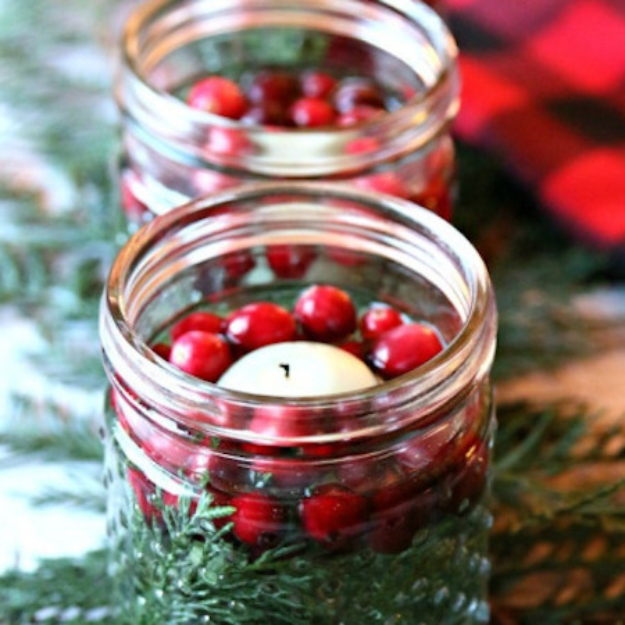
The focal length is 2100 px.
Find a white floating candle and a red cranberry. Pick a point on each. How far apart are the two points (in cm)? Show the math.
White floating candle: pixel (297, 371), depth ≈ 45.1 cm
Red cranberry: pixel (403, 349), depth ≈ 46.3 cm
Difference across the image ≈ 2.4 cm
Depth difference = 46.3 − 45.1 = 1.2 cm
Straight-line distance = √(difference across the image² + depth difference²) = √(2.4² + 1.2²) = 2.7 cm
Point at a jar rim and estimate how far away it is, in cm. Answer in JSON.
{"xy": [392, 388], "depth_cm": 42.2}
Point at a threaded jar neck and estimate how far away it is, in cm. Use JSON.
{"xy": [297, 222], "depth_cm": 49.6}
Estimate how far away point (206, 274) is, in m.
0.50
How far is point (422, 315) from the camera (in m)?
0.49
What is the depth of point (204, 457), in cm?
43.3
